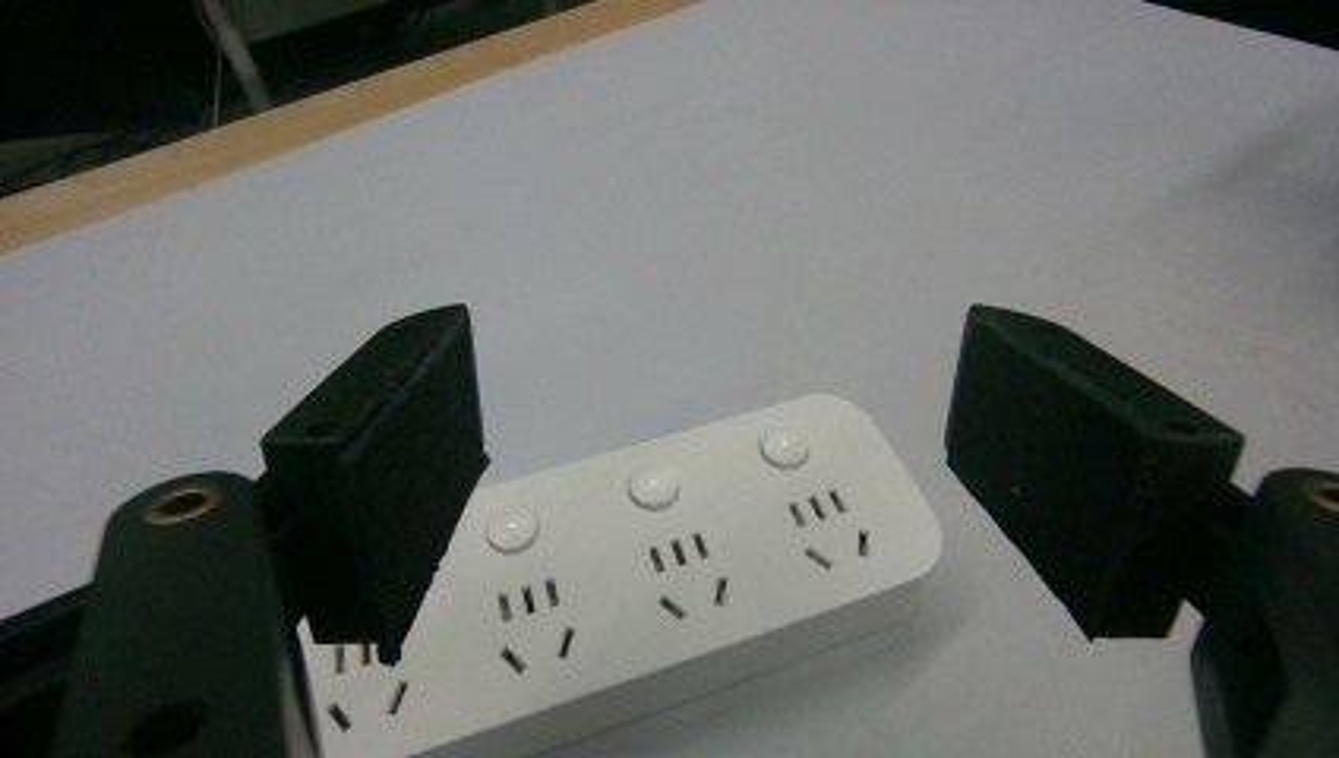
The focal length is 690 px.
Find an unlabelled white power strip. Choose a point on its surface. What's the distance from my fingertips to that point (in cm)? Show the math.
Where the fingertips would meet: pixel (700, 349), depth ≈ 10.8 cm
Unlabelled white power strip: pixel (664, 576), depth ≈ 18.6 cm
Forward = object depth − fingertip depth = 18.6 − 10.8 = 7.8 cm
Right of the fingertips ≈ -0.6 cm
Down from the fingertips ≈ 5.8 cm
Straight-line distance = √(forward² + right² + down²) = √(7.8² + (-0.6)² + 5.8²) = 9.7 cm
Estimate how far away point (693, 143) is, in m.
0.386
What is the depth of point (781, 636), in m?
0.181
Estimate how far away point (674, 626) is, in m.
0.177
